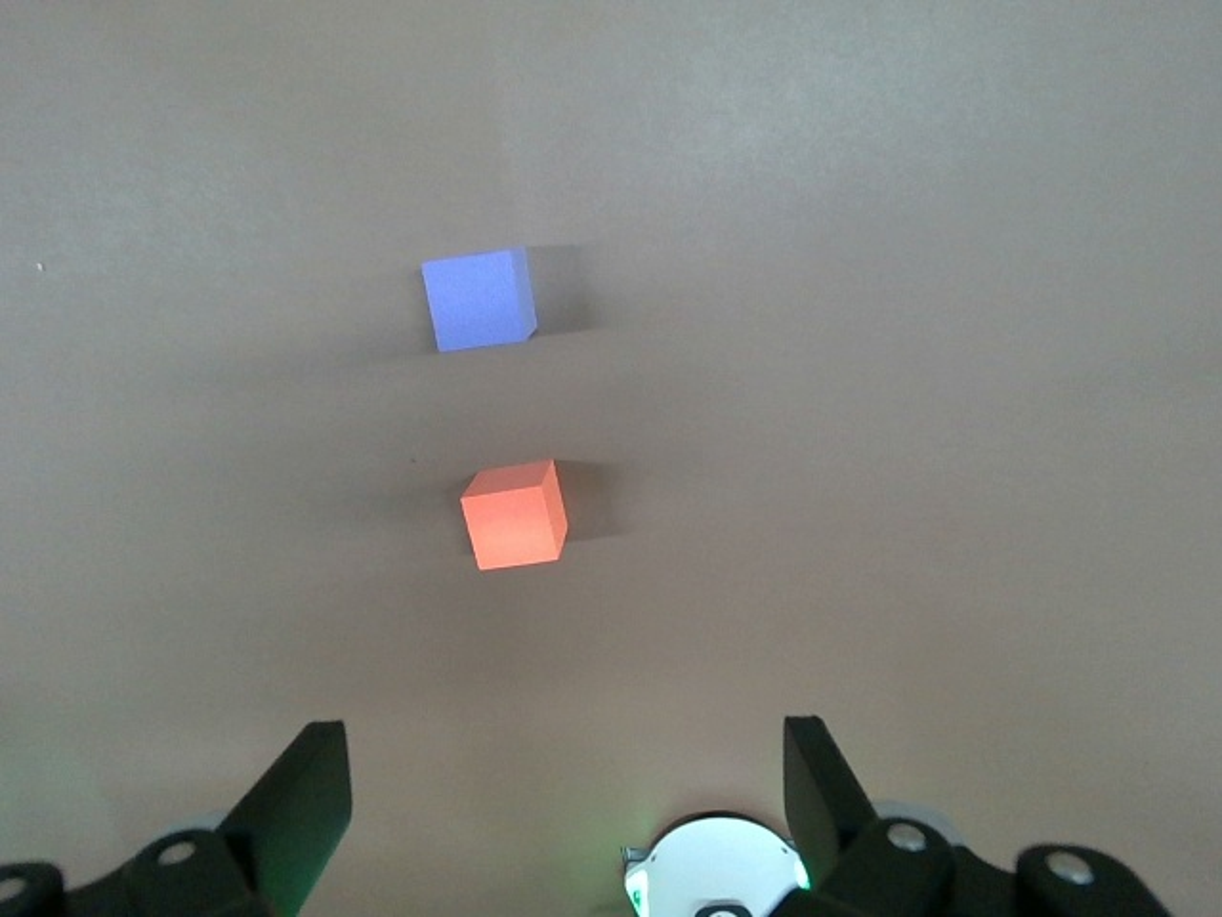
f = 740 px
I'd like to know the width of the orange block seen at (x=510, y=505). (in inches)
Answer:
Roughly 3.0 inches.
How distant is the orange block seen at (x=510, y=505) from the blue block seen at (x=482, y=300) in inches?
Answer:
About 5.8 inches.
